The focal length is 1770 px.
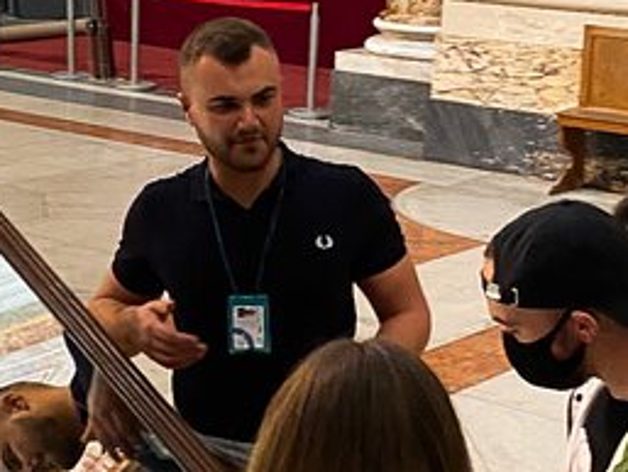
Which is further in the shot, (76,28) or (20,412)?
(76,28)

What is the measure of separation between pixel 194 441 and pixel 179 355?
25.0 inches

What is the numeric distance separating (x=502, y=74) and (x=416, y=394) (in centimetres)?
903

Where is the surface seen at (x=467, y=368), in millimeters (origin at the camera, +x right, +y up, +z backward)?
(580, -499, -6736)

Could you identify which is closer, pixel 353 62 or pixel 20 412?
pixel 20 412

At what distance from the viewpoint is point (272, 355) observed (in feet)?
11.2

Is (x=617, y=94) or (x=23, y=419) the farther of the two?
(x=617, y=94)

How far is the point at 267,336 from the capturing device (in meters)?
3.40

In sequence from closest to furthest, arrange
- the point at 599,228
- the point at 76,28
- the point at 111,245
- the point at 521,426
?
the point at 599,228, the point at 521,426, the point at 111,245, the point at 76,28

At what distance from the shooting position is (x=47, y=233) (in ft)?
28.1

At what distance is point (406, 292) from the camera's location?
3.59 m

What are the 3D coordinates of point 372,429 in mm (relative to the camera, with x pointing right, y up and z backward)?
(55, -182, -1676)

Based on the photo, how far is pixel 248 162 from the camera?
11.0 feet

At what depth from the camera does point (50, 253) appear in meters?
8.16

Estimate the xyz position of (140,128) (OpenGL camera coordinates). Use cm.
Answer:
(-115, 71, -1173)

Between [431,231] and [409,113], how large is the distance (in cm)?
267

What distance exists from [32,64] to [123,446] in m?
12.5

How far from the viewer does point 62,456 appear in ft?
8.58

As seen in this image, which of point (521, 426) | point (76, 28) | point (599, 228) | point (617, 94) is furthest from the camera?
point (76, 28)

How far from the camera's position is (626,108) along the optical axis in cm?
988

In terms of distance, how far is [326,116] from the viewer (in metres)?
12.3

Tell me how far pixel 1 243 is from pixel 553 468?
3250 mm

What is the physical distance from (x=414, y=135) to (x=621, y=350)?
356 inches
